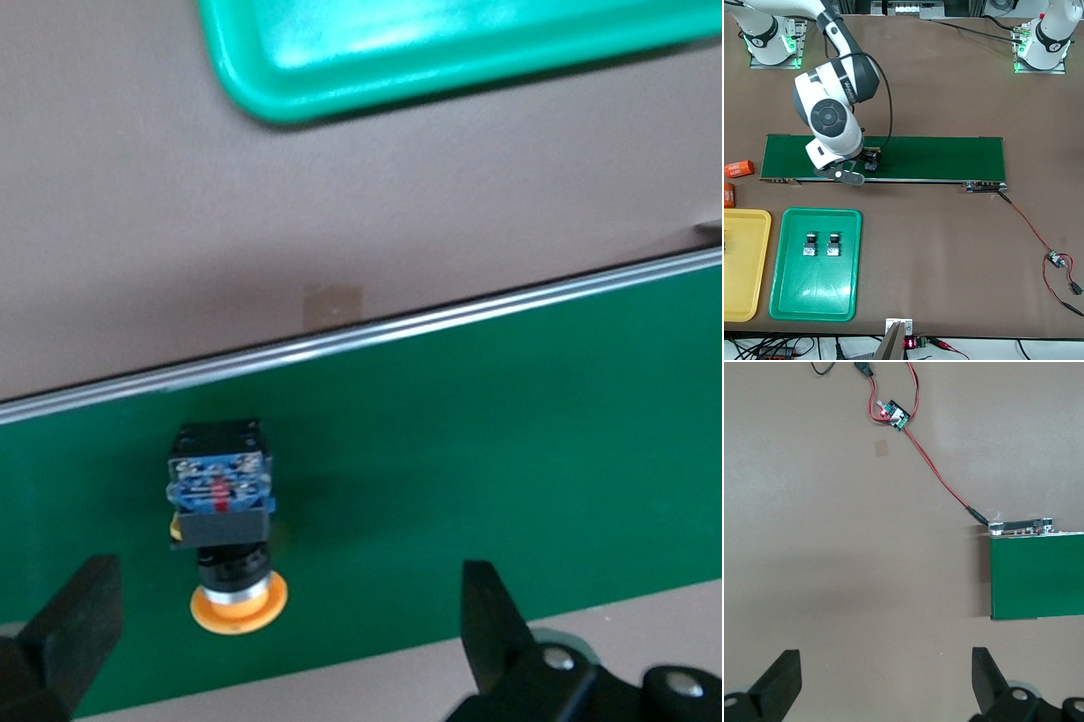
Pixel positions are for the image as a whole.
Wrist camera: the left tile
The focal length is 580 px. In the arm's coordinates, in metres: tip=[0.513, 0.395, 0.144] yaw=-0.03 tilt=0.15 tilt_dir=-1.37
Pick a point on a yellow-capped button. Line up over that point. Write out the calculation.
Yellow-capped button: pixel (220, 518)
Spot straight below the gripper: (299, 460)
Gap right in the picture: about -0.025 m
Gap up in the picture: about 0.002 m
Picture right, in the arm's axes = (cos(yaw), sin(yaw)) = (cos(-0.03), sin(-0.03)) = (1.000, -0.030)
Picture up, in the arm's axes = (-sin(yaw), cos(yaw)) = (0.030, 1.000)
Move = gap right * picture right + gap up * picture up = -0.025 * (1.000, -0.030) + 0.002 * (0.030, 1.000) = (-0.025, 0.003) m
Goal = tip + move = (0.513, 0.395) + (-0.025, 0.003) = (0.488, 0.398) m
Length of the move = sqrt((-0.025)^2 + 0.003^2) = 0.025 m
Lined up before the move (within 0.02 m)? 0.025 >= 0.02, so no
